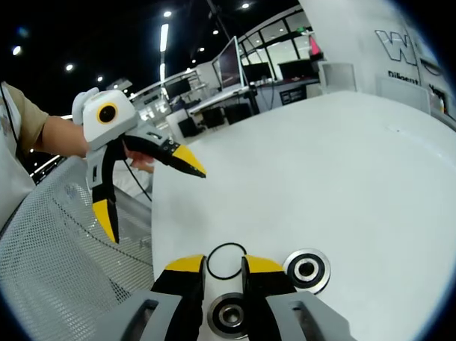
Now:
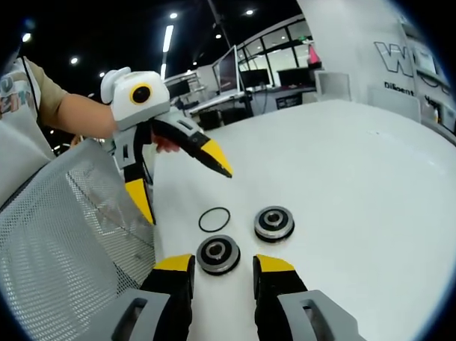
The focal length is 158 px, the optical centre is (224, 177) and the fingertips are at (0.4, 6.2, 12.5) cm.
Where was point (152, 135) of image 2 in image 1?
[126, 150]
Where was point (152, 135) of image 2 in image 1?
[125, 150]
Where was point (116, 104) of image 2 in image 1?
[85, 126]
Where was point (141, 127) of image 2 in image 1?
[112, 145]
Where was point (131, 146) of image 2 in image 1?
[100, 166]
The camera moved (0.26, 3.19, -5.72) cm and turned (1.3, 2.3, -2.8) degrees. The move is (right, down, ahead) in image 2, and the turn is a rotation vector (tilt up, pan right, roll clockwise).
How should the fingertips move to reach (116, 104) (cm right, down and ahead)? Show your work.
In image 1: (85, 126)
Lens distortion: too large to triangulate
Depth ≈ 13.4 cm
Right of the camera ≈ -12.2 cm
Down from the camera ≈ -8.2 cm
Offset = (right, down, depth) - fingertips = (-12.2, -8.2, 13.4) - (0.4, 6.2, 12.5) = (-12.6, -14.4, 0.9) cm
If I closed now, would that point be between the fingertips? no
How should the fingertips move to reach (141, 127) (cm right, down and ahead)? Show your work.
In image 1: (112, 145)
Lens distortion: too large to triangulate
Depth ≈ 18.8 cm
Right of the camera ≈ -11.3 cm
Down from the camera ≈ -6.9 cm
Offset = (right, down, depth) - fingertips = (-11.3, -6.9, 18.8) - (0.4, 6.2, 12.5) = (-11.7, -13.1, 6.3) cm
If I closed now, would that point be between the fingertips? no
